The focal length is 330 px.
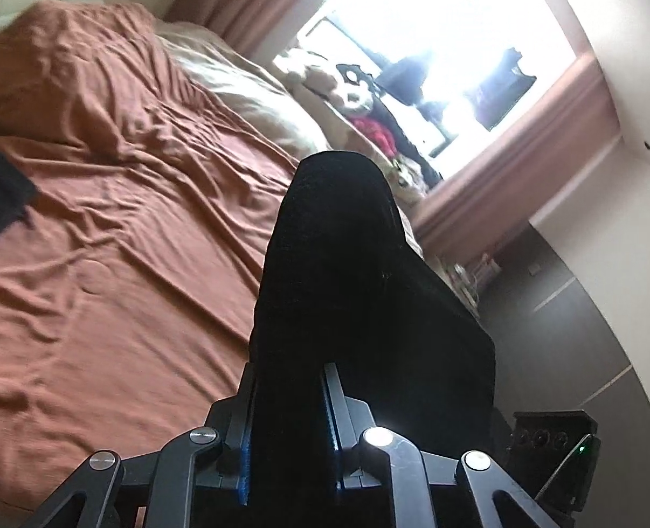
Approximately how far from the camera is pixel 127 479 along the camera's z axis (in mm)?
54

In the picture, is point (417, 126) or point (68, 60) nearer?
point (68, 60)

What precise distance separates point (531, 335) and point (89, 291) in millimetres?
2246

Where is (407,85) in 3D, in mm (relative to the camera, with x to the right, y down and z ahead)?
(600, -1234, 2024)

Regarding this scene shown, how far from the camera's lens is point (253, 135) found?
95.9cm

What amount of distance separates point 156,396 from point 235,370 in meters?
0.12

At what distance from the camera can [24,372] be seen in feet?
0.62

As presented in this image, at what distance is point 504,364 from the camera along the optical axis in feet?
6.09

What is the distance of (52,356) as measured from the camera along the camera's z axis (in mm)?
226

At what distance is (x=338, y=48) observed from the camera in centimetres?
211.3

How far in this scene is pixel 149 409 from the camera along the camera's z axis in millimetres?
274

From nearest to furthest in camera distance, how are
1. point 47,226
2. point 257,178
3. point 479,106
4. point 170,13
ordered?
point 47,226 → point 257,178 → point 170,13 → point 479,106

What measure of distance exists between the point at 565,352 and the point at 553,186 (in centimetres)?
117.2

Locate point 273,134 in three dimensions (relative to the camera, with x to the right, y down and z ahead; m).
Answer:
(-0.163, -0.433, 1.046)

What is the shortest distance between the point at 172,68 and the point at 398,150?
1604mm

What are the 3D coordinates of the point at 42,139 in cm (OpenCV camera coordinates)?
(-40.8, -19.7, 33.4)

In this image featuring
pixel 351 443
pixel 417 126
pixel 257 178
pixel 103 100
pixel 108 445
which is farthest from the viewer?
pixel 417 126

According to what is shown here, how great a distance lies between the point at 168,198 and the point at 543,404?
2.09m

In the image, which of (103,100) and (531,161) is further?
(531,161)

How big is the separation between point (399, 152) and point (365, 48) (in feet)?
2.83

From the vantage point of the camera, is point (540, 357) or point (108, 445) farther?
point (540, 357)

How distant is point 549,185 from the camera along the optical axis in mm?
1970

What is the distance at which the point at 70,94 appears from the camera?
1.128 feet
